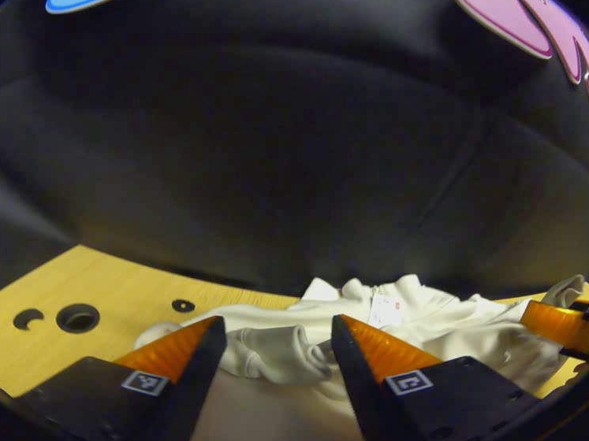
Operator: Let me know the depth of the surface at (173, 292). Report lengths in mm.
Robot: Approximately 262 mm.
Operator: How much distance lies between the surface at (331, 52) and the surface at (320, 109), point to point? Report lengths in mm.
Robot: Straight line: 43 mm.
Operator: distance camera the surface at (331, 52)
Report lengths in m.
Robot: The surface at (331, 52) sits about 0.118 m away.
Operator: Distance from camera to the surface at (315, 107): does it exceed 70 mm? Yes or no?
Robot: yes
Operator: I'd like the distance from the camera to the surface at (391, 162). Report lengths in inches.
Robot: Approximately 6.6 in.
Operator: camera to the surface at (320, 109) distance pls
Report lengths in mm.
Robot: Maybe 144 mm.
